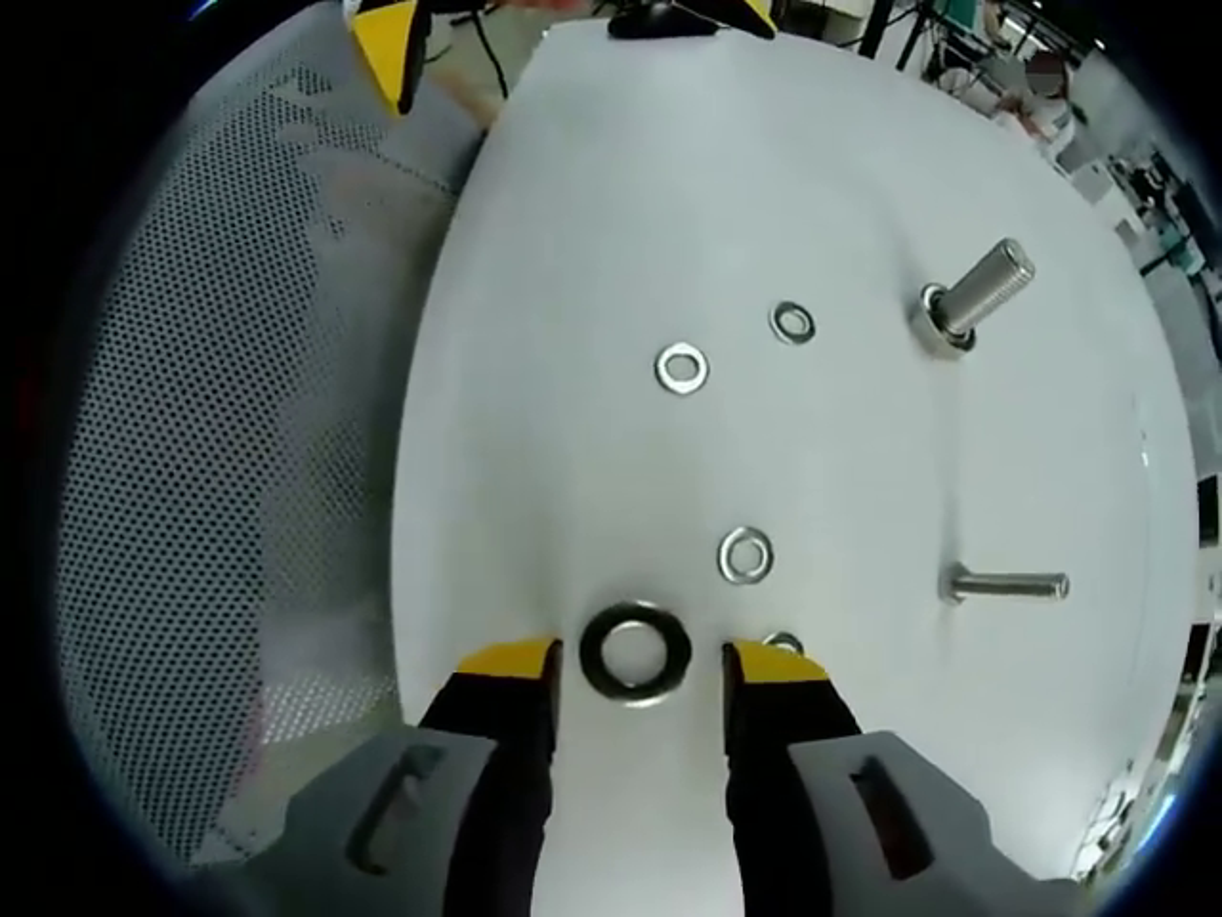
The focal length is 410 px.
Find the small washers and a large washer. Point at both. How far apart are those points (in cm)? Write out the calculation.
Small washers: at (682, 369), depth ≈ 14.0 cm
Large washer: at (636, 652), depth ≈ 12.3 cm
Gap in the image plane ≈ 9.6 cm
Depth gap = 14.0 − 12.3 = 1.7 cm
Straight-line distance = √(gap in the image plane² + depth gap²) = √(9.6² + 1.7²) = 9.7 cm
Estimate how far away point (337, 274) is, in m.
0.129
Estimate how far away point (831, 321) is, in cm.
14.3
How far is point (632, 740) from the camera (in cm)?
11.6
